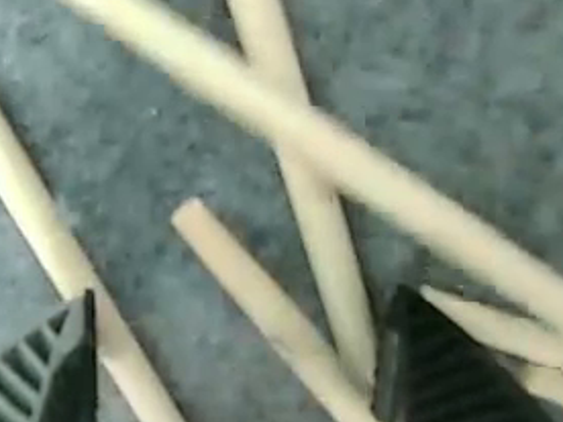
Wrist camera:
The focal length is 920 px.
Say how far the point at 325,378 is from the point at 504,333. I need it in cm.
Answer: 2.3 centimeters
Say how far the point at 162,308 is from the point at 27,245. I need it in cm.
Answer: 1.9 centimeters
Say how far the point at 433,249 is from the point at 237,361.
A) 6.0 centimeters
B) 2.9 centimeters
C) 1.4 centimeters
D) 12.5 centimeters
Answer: B) 2.9 centimeters
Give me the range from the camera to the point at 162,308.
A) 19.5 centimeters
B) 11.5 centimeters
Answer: B) 11.5 centimeters
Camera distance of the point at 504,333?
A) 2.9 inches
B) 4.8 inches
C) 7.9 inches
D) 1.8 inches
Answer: B) 4.8 inches
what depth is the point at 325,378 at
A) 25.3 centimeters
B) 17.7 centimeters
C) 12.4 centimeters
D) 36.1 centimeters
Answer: C) 12.4 centimeters
